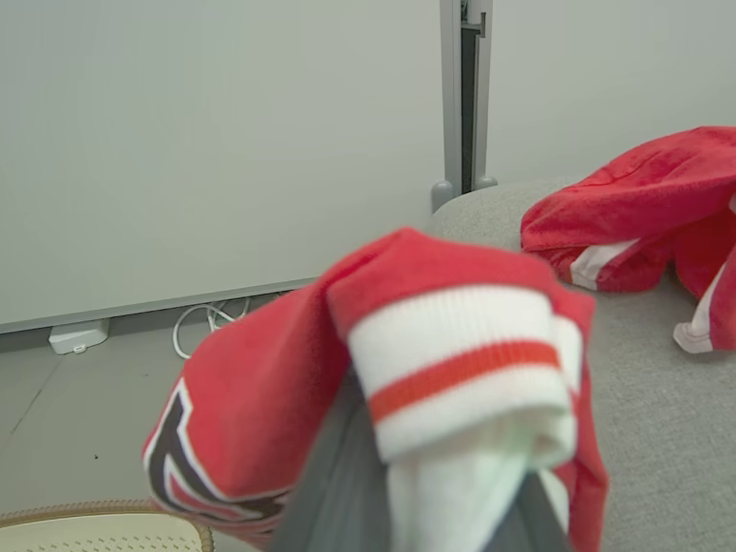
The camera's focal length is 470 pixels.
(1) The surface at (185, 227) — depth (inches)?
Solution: 32.5 in.
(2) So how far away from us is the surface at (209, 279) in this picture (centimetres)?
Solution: 88.8 cm.
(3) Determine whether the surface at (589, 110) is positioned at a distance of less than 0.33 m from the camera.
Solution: No.
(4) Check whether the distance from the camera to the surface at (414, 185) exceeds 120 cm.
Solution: No.
